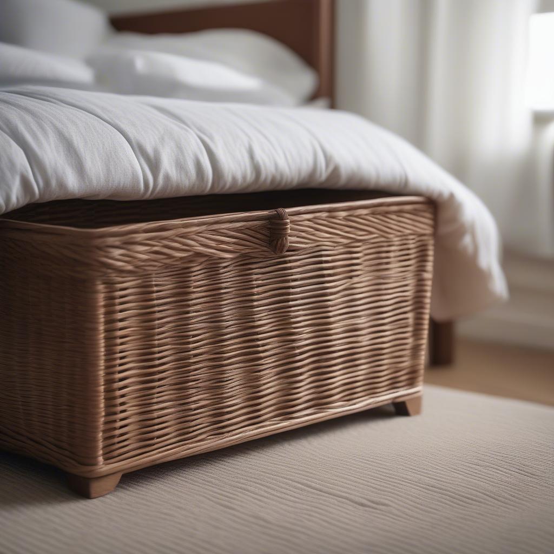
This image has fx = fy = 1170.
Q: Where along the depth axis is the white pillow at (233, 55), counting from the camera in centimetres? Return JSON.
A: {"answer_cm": 327}
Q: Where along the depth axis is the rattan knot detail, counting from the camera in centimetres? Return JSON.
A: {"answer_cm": 218}
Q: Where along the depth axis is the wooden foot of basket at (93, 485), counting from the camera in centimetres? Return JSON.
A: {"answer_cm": 207}
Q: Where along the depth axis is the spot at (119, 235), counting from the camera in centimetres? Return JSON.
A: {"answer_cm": 200}
